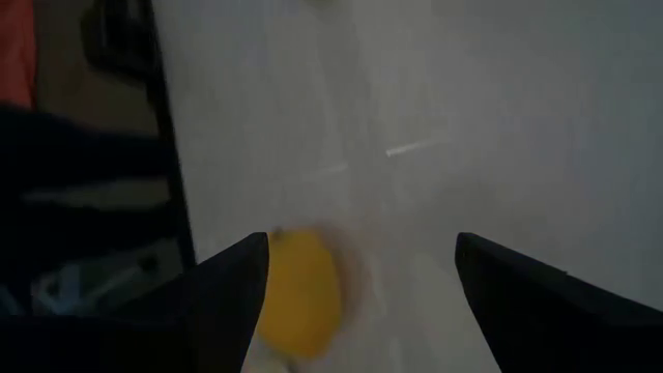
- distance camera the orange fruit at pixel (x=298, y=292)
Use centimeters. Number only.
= 17.6
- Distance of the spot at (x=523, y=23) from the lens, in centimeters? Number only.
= 18.5
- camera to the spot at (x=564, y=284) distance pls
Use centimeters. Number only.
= 7.1
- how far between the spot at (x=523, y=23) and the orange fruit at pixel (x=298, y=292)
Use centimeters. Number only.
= 19.1
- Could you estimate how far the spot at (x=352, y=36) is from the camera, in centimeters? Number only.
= 22.0
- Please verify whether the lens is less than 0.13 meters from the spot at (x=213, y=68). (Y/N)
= N.
